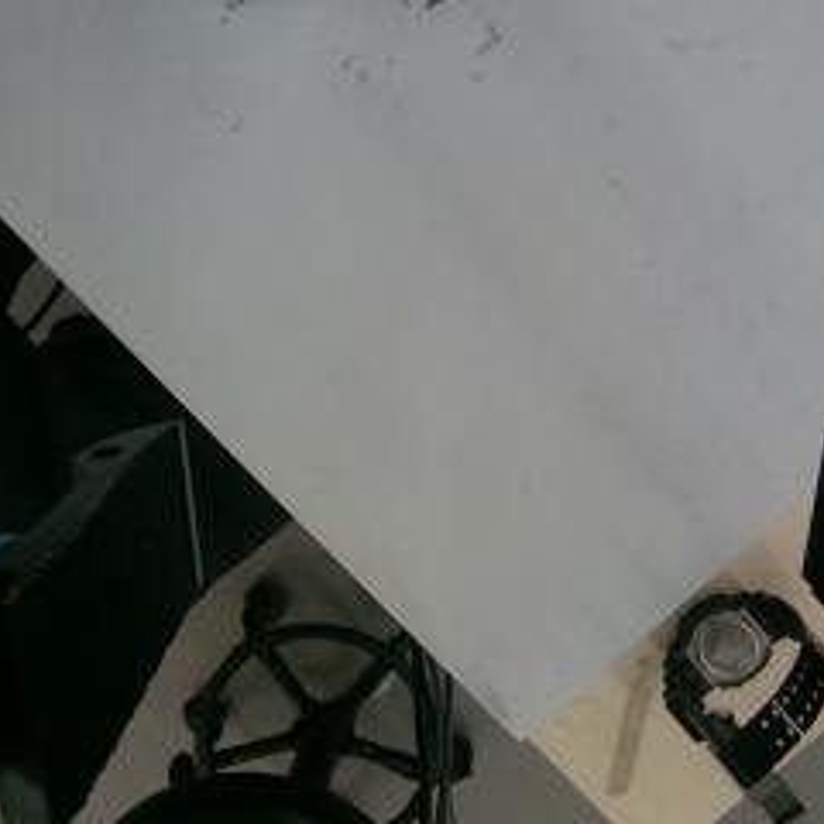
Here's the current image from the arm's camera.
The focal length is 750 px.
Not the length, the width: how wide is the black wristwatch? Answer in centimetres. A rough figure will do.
around 8 centimeters
